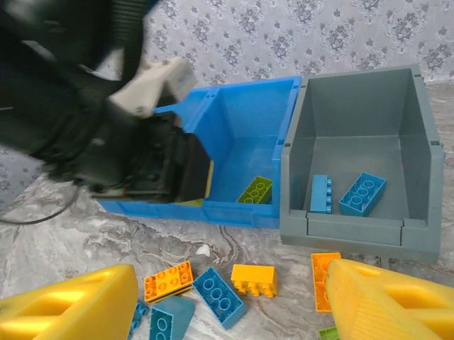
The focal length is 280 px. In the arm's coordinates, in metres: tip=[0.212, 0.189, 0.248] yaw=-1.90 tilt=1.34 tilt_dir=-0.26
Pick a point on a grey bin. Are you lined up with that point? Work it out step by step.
Grey bin: pixel (366, 229)
Where the gripper would land, going straight down: below the picture
Error right in the picture ~ 0.092 m
Error up in the picture ~ 0.129 m
Picture right, in the arm's axes = (cos(yaw), sin(yaw)) = (cos(-1.90), sin(-1.90)) = (-0.323, -0.946)
Picture up, in the arm's axes = (-sin(yaw), cos(yaw)) = (0.946, -0.323)
Move = error right * picture right + error up * picture up = 0.092 * (-0.323, -0.946) + 0.129 * (0.946, -0.323) = (0.092, -0.129) m
Goal = tip + move = (0.212, 0.189) + (0.092, -0.129) = (0.304, 0.060) m
Length of the move = sqrt(0.092**2 + (-0.129)**2) = 0.158 m
Lined up (within 0.02 m)? 0.158 >= 0.02, so no
